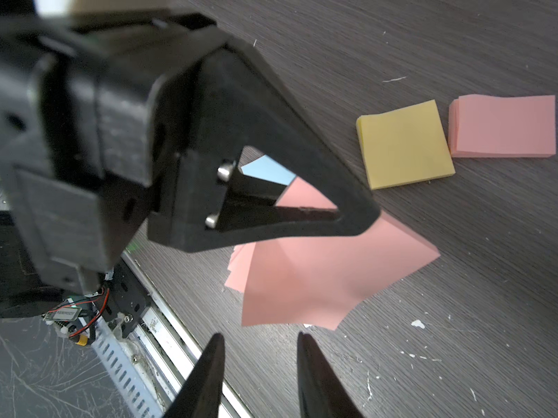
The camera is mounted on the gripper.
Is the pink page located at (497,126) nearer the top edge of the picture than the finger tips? yes
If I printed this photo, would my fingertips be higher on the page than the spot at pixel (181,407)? yes
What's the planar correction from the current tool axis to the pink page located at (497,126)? right 209 mm, then up 57 mm
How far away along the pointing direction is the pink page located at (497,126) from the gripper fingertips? 161 mm
